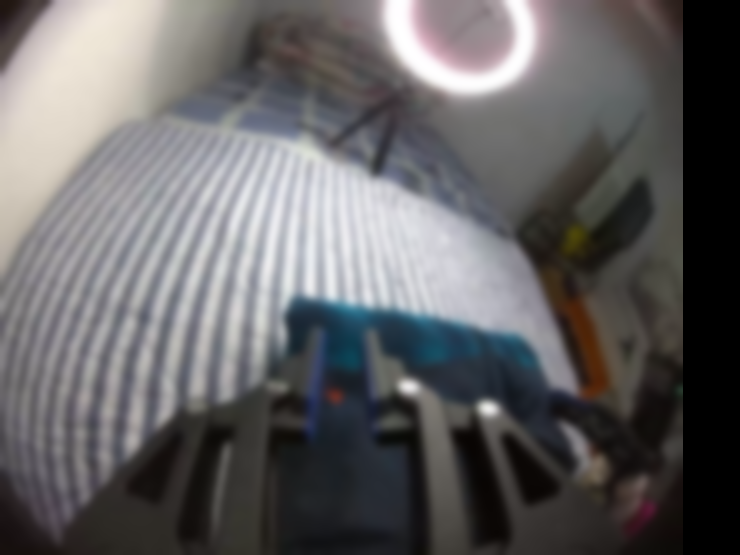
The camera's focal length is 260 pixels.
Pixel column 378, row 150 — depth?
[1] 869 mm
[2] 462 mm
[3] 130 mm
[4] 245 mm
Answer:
[2]
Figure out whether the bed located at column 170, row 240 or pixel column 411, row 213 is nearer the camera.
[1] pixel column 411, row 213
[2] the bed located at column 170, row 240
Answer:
[2]
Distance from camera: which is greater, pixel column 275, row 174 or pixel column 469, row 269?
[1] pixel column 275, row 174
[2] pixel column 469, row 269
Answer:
[2]
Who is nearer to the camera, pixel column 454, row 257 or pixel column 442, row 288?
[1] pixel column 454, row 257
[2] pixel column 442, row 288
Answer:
[2]
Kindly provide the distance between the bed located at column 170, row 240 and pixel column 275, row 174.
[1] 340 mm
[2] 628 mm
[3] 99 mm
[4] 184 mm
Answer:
[4]
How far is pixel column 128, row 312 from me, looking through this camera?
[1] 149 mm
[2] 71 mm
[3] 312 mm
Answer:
[1]
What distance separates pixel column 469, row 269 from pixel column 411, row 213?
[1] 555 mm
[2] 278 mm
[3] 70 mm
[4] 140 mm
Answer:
[4]
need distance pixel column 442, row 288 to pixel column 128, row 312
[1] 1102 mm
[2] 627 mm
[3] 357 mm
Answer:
[3]
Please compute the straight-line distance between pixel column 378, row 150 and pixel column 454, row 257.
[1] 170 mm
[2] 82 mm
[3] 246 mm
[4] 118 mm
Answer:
[3]
